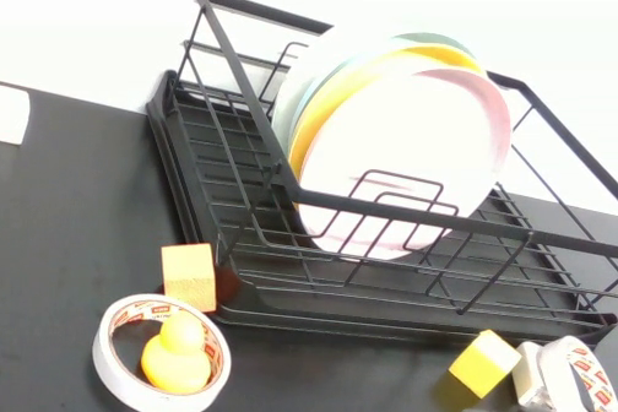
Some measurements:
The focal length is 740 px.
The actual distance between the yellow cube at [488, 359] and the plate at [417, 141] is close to 20.3cm.
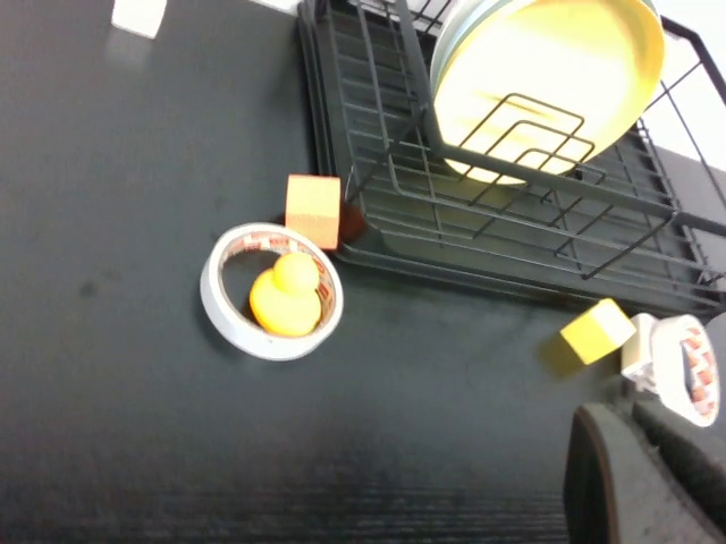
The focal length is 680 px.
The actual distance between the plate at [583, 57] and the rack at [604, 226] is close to 19.5cm.
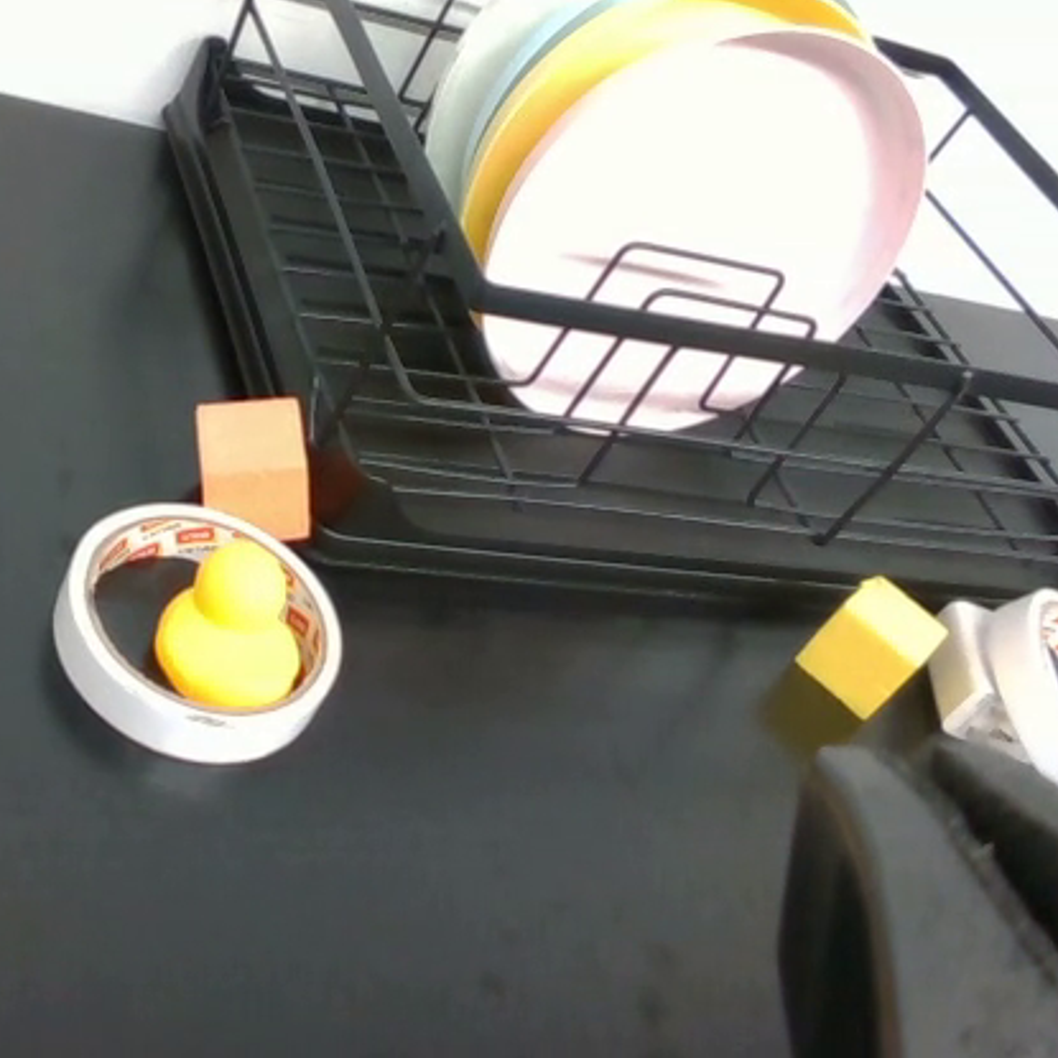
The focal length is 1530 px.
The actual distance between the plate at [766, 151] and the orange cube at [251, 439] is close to 28.0cm.
